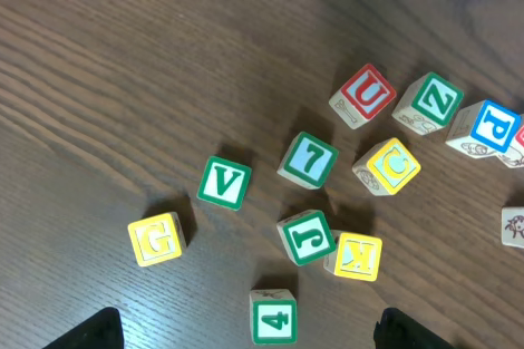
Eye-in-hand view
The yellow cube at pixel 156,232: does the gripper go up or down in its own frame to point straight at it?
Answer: down
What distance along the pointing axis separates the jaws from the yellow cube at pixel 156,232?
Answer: 13.7 cm
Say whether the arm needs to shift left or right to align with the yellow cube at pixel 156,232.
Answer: left
